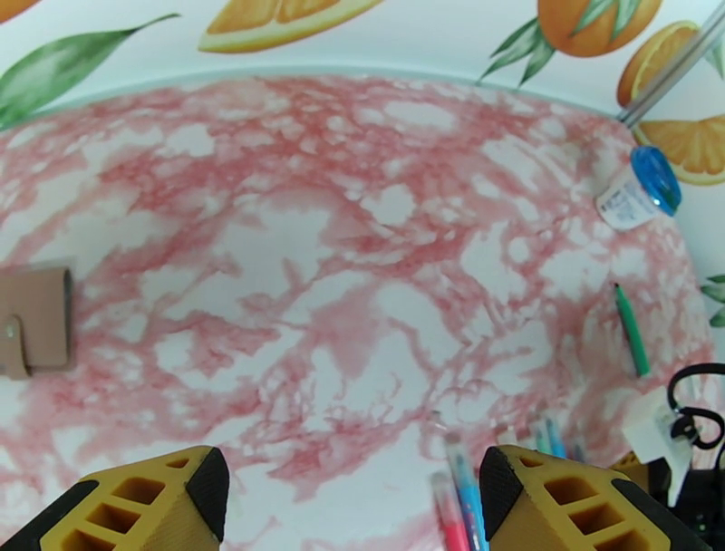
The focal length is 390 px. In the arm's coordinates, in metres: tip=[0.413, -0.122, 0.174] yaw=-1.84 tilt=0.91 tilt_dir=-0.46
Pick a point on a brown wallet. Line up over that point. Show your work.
Brown wallet: pixel (34, 322)
Where the gripper would land: (297, 448)
Gap right in the image ~ -0.203 m
Gap up in the image ~ 0.059 m
Image right, in the arm's axes = (cos(yaw), sin(yaw)) = (cos(-1.84), sin(-1.84)) = (-0.266, -0.964)
Image up, in the arm's axes = (-sin(yaw), cos(yaw)) = (0.964, -0.266)
Move = gap right * image right + gap up * image up = -0.203 * (-0.266, -0.964) + 0.059 * (0.964, -0.266) = (0.111, 0.180) m
Target = tip + move = (0.413, -0.122) + (0.111, 0.180) = (0.524, 0.058) m
Distance to move = sqrt(0.111**2 + 0.180**2) = 0.211 m
Lined up to begin with (within 0.02 m)? 0.211 >= 0.02, so no
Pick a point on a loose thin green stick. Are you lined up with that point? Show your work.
Loose thin green stick: pixel (633, 328)
Where the gripper would land: (297, 448)
Gap right in the image ~ 0.375 m
Gap up in the image ~ 0.097 m
Image right, in the arm's axes = (cos(yaw), sin(yaw)) = (cos(-1.84), sin(-1.84)) = (-0.266, -0.964)
Image up, in the arm's axes = (-sin(yaw), cos(yaw)) = (0.964, -0.266)
Move = gap right * image right + gap up * image up = 0.375 * (-0.266, -0.964) + 0.097 * (0.964, -0.266) = (-0.006, -0.387) m
Target = tip + move = (0.413, -0.122) + (-0.006, -0.387) = (0.407, -0.509) m
Distance to move = sqrt((-0.006)**2 + (-0.387)**2) = 0.387 m
Lined up (within 0.02 m)? 0.387 >= 0.02, so no
